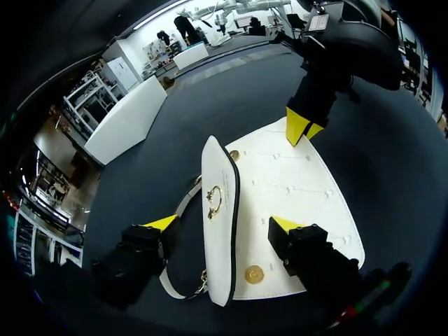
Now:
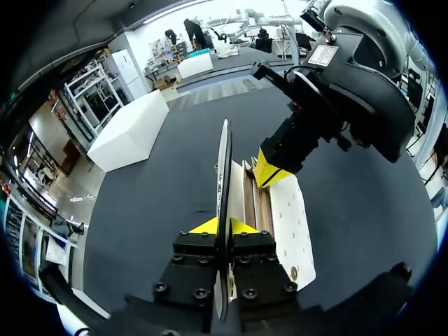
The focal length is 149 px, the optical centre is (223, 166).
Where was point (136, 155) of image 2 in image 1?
[132, 136]
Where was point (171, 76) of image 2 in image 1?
[170, 77]
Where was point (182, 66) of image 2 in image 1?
[177, 58]
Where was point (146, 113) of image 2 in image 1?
[141, 95]
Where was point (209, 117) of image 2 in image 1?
[208, 88]
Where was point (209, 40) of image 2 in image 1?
[202, 36]
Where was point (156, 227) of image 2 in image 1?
[150, 206]
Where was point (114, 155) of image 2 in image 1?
[110, 142]
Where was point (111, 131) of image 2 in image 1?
[106, 118]
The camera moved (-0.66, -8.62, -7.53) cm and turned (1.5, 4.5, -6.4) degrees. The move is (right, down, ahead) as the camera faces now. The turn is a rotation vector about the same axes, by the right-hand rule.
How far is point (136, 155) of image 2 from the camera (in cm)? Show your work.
Match in image 1: (132, 136)
Lens distortion: too large to triangulate
Depth: about 50.0 cm
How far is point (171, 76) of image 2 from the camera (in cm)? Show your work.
Match in image 1: (170, 77)
Lens distortion: too large to triangulate
Depth: about 424.8 cm
